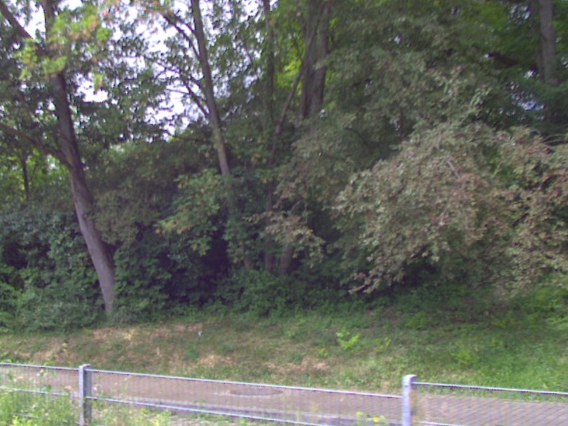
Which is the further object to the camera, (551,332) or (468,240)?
(551,332)

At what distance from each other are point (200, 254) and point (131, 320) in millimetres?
2064

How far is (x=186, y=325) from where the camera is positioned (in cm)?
1537

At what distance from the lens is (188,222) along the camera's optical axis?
46.2 ft

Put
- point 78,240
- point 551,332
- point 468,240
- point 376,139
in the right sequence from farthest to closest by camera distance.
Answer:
point 78,240 → point 376,139 → point 551,332 → point 468,240

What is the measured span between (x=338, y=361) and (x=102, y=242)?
674 centimetres

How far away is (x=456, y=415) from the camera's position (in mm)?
8327

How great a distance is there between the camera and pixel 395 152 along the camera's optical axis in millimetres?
12654

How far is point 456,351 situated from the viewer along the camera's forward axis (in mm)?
11361

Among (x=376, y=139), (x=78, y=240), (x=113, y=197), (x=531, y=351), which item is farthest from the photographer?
(x=78, y=240)

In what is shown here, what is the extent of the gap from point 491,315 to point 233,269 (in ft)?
18.1

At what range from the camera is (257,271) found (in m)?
15.5

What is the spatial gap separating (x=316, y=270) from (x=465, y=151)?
5101mm

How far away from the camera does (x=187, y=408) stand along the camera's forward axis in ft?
30.8

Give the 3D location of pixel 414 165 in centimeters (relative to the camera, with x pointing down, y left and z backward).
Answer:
(-62, -175, -1080)

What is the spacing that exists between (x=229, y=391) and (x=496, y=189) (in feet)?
15.6

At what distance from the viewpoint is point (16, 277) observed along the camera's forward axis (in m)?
18.0

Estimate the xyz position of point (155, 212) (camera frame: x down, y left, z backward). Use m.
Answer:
(-0.02, 2.73, -15.62)

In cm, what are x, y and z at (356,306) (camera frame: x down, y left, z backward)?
(180, -140, -1484)

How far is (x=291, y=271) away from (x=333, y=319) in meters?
2.22

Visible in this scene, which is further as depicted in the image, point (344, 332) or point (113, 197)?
point (113, 197)

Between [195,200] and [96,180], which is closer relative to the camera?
[195,200]

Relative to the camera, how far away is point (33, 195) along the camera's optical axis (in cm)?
2202
